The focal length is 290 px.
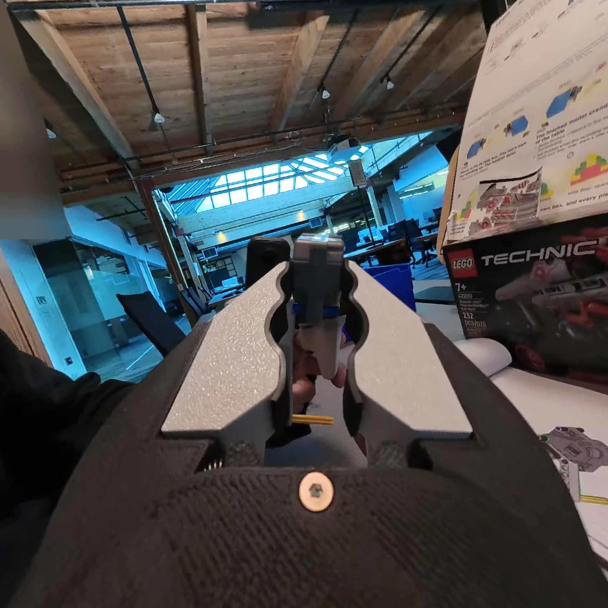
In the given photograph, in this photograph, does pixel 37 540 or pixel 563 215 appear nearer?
pixel 37 540

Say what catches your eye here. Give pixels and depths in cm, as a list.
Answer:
- grey assembly (318, 277): 13.6 cm
- open booklet (587, 449): 18.4 cm
- leaning instruction board (568, 94): 32.6 cm
- Lego box (554, 299): 24.0 cm
- yellow axle (313, 420): 22.7 cm

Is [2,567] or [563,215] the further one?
[563,215]

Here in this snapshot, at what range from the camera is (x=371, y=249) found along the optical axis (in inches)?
142.22

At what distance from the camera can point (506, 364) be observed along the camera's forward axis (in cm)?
28.7

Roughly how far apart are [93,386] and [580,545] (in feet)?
1.442

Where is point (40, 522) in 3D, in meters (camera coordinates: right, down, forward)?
(-0.204, 0.169, 0.246)

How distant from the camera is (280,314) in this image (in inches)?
4.08

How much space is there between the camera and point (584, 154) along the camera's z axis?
30.4 centimetres

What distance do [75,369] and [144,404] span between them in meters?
5.527

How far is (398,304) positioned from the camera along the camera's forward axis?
100mm

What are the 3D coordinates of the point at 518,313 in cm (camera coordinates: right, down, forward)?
(20.8, 0.8, 27.0)

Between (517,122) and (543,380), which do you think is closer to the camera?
(543,380)

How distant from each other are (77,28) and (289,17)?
203.1 centimetres

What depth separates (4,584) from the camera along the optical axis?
0.195 meters

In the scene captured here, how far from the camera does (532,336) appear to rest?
0.876ft

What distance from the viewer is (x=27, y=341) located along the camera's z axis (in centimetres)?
80.2

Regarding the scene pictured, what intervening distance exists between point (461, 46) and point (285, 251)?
608.3 cm
